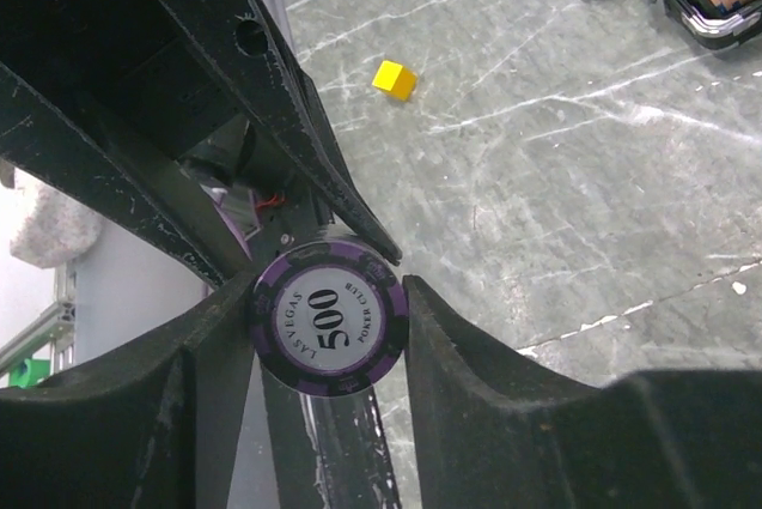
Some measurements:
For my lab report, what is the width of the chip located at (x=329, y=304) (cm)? 3.9 cm
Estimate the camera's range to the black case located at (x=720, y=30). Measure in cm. 29.0 cm
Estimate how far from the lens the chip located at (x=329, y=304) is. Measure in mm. 129 mm
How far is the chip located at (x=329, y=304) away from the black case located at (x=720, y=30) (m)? 0.298 m
